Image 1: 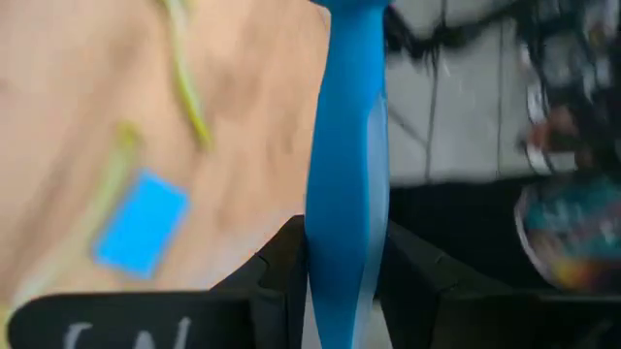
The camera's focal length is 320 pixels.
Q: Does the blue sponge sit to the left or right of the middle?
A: left
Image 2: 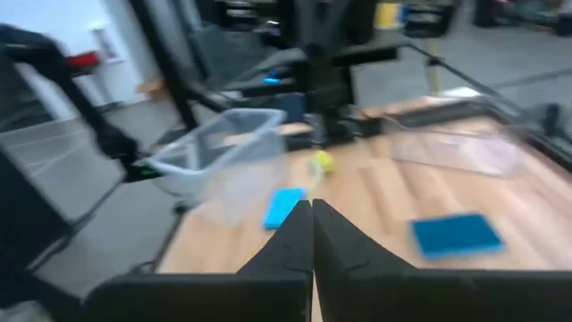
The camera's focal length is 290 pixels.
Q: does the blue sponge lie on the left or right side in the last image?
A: right
